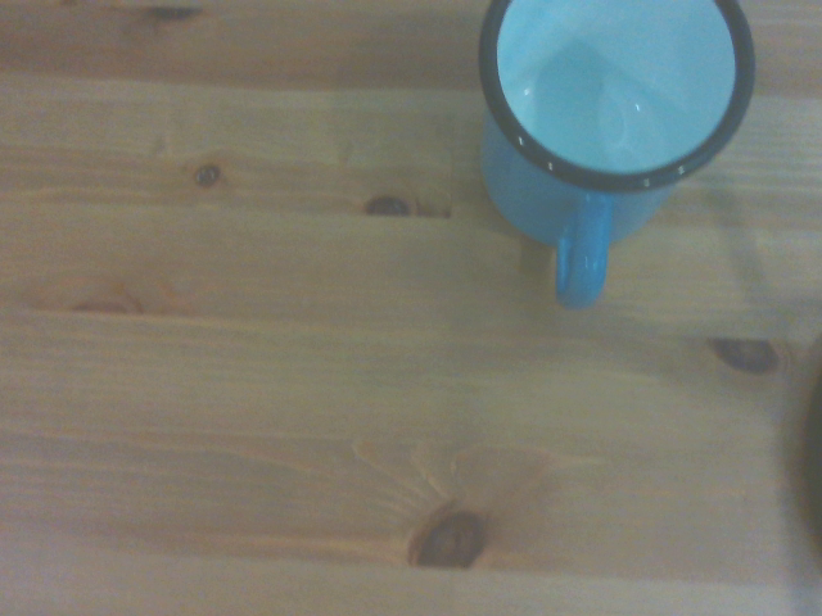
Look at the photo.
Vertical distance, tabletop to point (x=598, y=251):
5.8cm
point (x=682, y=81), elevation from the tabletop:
4.2cm
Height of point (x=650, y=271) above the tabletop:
0.0cm
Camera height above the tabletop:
31.4cm
